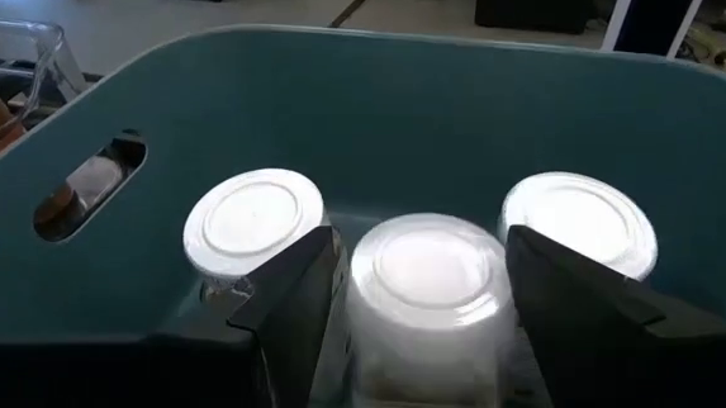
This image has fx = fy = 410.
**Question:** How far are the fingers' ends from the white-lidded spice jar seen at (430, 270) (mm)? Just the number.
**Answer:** 6

